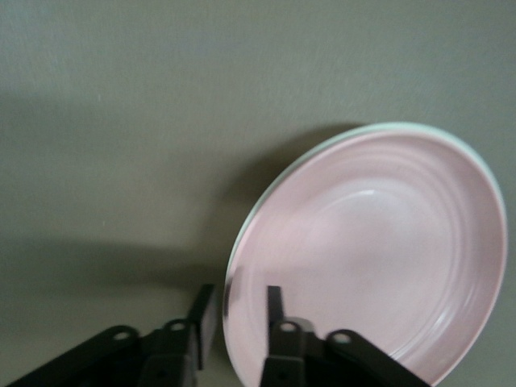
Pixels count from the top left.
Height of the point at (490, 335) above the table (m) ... 0.018
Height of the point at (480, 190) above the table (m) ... 0.026
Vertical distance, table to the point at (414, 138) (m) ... 0.028
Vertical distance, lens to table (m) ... 0.176
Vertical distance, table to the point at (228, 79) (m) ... 0.000
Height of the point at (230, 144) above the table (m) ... 0.000
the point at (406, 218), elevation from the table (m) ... 0.019
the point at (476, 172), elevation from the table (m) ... 0.027
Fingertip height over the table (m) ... 0.034
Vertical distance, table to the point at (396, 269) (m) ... 0.020
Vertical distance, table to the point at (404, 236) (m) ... 0.019
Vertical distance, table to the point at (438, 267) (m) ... 0.021
